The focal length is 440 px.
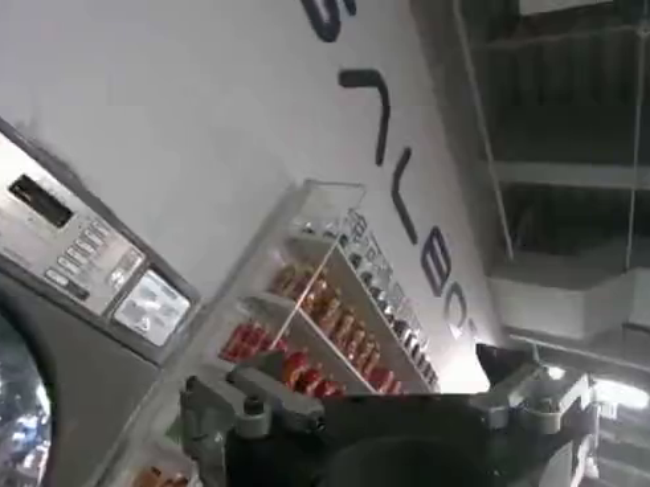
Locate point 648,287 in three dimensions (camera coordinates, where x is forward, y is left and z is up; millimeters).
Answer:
(3901, -3092, -423)

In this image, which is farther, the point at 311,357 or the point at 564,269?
the point at 564,269

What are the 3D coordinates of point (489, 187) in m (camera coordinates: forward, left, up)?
(4.321, -1.665, 0.569)

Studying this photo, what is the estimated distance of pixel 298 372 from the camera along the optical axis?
2010 mm

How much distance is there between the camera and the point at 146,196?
1586mm

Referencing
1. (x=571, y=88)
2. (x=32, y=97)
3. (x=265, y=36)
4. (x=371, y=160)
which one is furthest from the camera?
(x=571, y=88)

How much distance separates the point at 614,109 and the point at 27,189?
163.81 inches

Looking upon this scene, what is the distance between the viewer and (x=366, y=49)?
96.89 inches

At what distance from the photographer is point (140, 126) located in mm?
1535

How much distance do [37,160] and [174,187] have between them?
1129 mm

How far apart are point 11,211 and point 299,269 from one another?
148.9 centimetres

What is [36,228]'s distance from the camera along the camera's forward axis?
56.8 cm

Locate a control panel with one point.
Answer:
[56, 225]

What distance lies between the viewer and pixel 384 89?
8.702 ft

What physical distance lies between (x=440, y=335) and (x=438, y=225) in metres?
1.043

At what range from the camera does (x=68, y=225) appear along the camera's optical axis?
595 millimetres

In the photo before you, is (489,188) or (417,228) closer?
(417,228)

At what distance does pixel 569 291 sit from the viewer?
4038 millimetres
